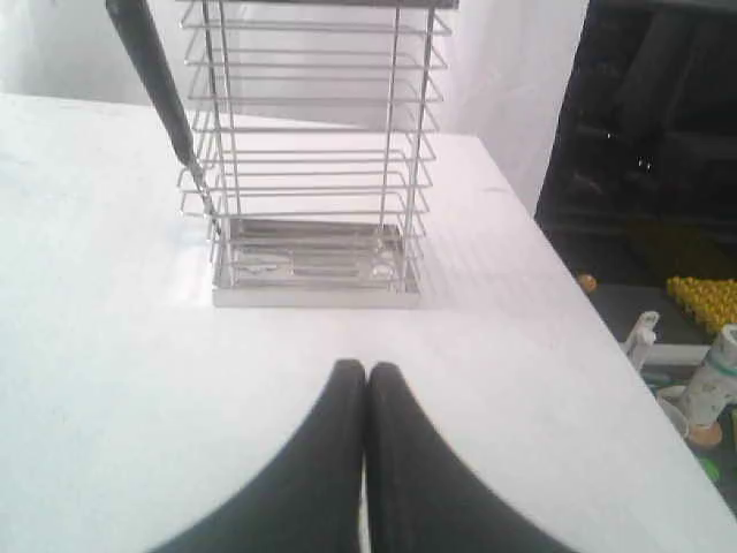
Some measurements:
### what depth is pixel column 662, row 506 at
31.6 centimetres

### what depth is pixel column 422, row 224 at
56.2 centimetres

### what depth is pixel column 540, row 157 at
84.8 centimetres

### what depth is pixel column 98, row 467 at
30.7 centimetres

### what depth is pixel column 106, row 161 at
62.9 centimetres

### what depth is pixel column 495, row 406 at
36.8 centimetres

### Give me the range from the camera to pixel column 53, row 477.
29.9 centimetres

